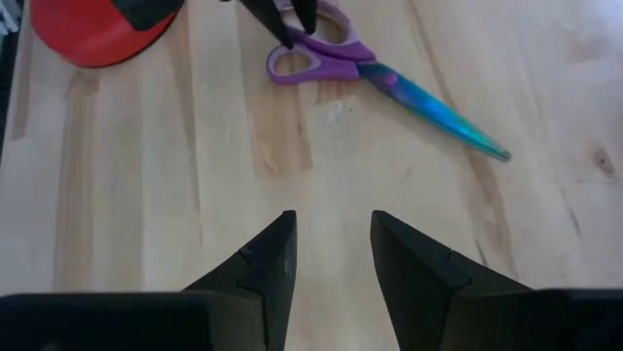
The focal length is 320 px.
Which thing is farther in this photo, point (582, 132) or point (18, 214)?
point (18, 214)

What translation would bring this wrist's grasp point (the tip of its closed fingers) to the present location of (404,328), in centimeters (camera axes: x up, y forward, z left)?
(-2.1, -2.8, -1.3)

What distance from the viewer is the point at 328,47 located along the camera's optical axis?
0.235 m

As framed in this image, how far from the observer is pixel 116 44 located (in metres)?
0.270

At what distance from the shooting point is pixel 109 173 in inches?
9.93

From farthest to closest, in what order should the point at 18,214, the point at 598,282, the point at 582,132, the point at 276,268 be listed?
the point at 18,214
the point at 582,132
the point at 598,282
the point at 276,268

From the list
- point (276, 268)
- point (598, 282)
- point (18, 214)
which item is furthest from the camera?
point (18, 214)

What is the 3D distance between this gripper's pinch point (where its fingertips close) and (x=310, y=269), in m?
0.102

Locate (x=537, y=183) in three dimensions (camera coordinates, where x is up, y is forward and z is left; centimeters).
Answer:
(-0.5, 19.0, -13.7)

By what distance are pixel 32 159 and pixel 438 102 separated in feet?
1.095

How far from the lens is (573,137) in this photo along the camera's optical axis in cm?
19.4

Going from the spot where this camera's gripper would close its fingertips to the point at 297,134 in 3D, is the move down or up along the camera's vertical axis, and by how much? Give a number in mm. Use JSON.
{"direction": "up", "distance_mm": 48}

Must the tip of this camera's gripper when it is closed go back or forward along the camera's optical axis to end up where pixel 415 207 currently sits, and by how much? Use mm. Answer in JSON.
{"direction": "forward", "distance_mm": 91}

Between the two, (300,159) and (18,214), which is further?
(18,214)

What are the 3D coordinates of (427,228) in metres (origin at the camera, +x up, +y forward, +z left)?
(-0.033, 0.195, -0.072)

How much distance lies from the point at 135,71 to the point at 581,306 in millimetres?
323

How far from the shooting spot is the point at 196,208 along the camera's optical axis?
22.9 cm

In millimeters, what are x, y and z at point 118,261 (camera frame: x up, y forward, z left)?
(-63, 229, 140)

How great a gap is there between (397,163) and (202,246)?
14.4cm

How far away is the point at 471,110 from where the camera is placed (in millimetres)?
211

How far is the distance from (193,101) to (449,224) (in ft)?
0.690

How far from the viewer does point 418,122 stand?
0.707 feet

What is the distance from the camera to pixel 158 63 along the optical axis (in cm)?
27.6

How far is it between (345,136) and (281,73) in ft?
0.244

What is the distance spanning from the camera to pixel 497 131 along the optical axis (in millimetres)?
204

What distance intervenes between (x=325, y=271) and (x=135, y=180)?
6.39 inches

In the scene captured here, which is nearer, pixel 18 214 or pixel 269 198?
pixel 269 198
